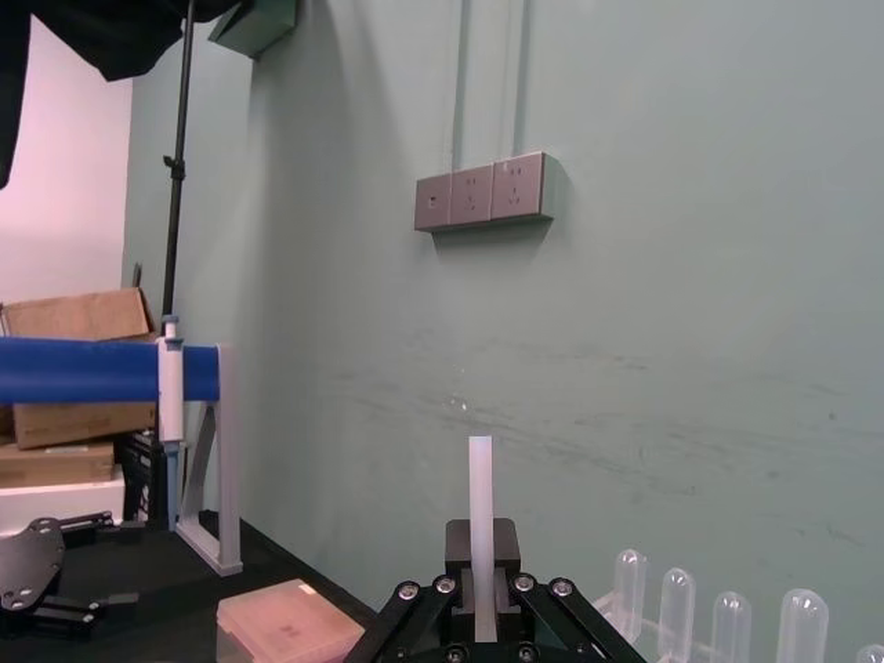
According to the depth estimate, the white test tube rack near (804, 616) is 19.2 cm from the camera.
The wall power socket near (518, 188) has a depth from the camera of 78.3 cm.
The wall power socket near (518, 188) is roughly 9.4 cm across.
